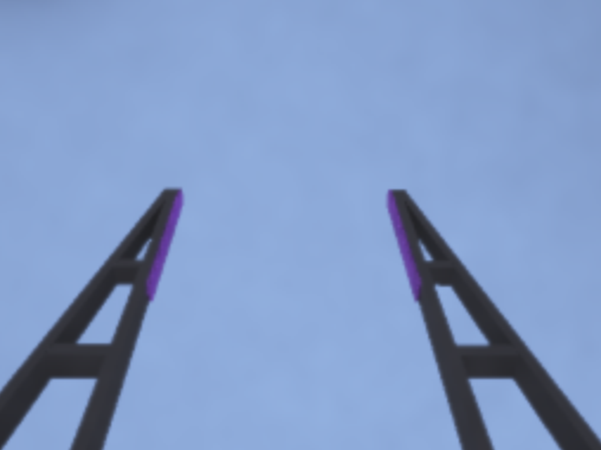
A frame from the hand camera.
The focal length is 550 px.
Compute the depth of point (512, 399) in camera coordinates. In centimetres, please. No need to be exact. 31
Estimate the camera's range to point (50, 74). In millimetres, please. 333
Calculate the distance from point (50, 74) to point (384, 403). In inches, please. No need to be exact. 11
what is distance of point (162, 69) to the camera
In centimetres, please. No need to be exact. 33
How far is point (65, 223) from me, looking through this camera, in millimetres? 324
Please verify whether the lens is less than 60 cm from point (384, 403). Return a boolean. True
